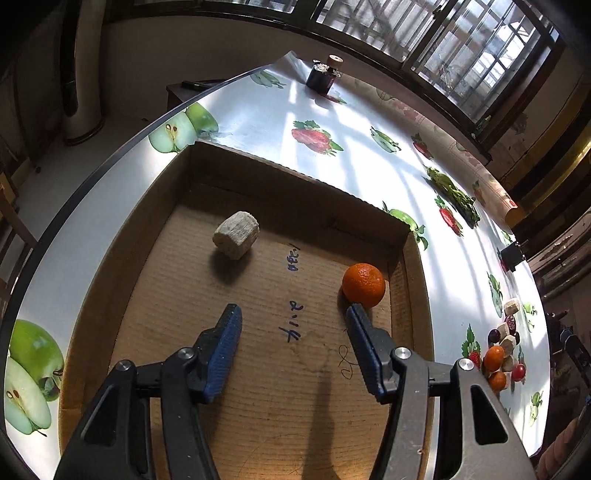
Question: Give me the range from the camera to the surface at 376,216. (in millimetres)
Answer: 179 millimeters.

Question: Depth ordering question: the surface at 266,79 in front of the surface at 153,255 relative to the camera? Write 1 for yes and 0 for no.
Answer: 0

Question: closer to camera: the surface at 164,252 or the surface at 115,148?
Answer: The surface at 164,252.

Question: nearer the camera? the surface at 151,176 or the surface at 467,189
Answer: The surface at 151,176.

